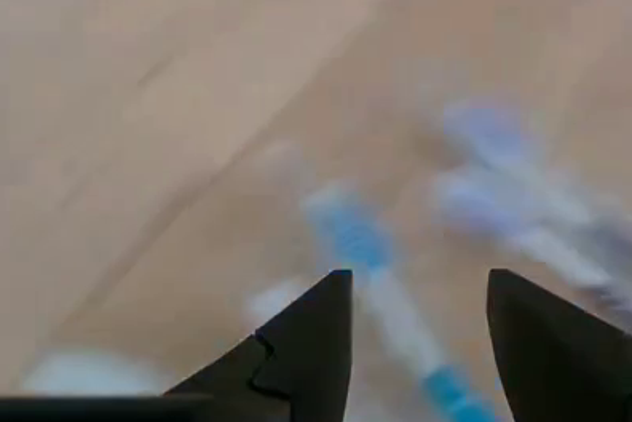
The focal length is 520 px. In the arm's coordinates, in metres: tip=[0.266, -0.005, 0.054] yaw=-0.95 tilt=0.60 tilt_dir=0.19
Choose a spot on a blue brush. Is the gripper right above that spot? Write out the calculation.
Blue brush: pixel (391, 310)
Spot straight below the gripper: (351, 290)
Gap right in the picture ≈ 0.014 m
Gap up in the picture ≈ -0.006 m
Picture right, in the arm's axes = (cos(yaw), sin(yaw)) = (cos(-0.95), sin(-0.95)) = (0.582, -0.813)
Picture up, in the arm's axes = (-sin(yaw), cos(yaw)) = (0.813, 0.582)
Move = gap right * picture right + gap up * picture up = 0.014 * (0.582, -0.813) + (-0.006) * (0.813, 0.582) = (0.003, -0.015) m
Target = tip + move = (0.266, -0.005) + (0.003, -0.015) = (0.269, -0.020) m
Distance to move = sqrt(0.003^2 + (-0.015)^2) = 0.015 m
Lined up (within 0.02 m)? 0.015 < 0.02, so yes
